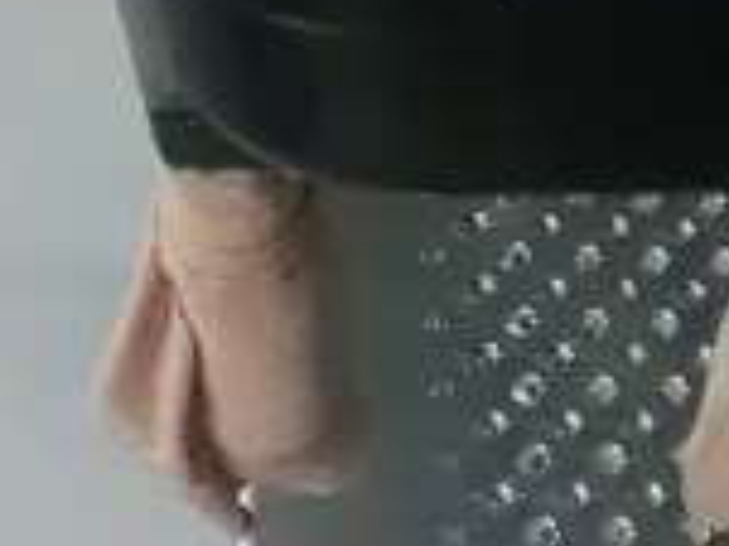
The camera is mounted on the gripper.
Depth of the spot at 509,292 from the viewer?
Maybe 40 cm.

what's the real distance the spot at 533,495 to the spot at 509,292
About 6 cm apart.

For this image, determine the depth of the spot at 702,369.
40 cm.

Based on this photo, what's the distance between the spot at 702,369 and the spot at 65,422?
Somewhere around 17 cm.

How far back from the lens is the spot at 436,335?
39 cm.

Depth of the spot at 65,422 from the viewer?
37 cm.

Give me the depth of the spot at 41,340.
I'd say 38 cm.

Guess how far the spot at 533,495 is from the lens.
Approximately 37 cm.

